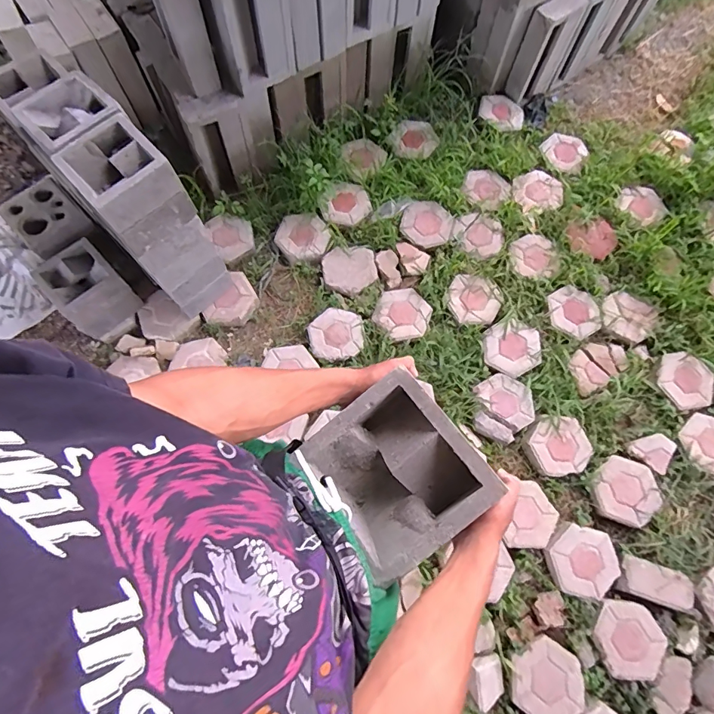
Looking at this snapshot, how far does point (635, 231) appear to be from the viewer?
1577 millimetres

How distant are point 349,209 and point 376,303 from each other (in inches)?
15.50

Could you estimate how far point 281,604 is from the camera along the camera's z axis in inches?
11.58

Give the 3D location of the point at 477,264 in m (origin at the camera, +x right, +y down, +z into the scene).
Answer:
(0.437, -0.336, 1.562)

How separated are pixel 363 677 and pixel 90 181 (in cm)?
111.2

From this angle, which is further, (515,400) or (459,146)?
(459,146)

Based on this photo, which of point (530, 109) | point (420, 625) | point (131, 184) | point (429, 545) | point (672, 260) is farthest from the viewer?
point (530, 109)

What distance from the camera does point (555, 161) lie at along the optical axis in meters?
1.698

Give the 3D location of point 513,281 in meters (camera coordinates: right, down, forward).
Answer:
(0.561, -0.272, 1.541)

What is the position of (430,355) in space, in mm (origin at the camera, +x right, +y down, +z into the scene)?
(252, -6, 1473)

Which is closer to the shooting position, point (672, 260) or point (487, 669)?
point (487, 669)

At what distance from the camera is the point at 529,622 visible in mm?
1254

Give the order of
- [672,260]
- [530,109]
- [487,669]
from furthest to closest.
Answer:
[530,109] → [672,260] → [487,669]

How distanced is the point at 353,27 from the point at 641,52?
4.607 feet

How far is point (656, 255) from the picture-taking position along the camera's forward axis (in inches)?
60.63

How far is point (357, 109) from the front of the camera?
1625 mm

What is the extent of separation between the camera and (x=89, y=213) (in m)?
1.255

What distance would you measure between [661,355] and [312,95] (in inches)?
58.50

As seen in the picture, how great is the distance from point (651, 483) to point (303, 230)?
144.4 cm

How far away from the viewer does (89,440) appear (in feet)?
0.824

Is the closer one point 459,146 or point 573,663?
point 573,663

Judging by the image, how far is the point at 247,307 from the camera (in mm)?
1495

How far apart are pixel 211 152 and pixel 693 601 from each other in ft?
6.629
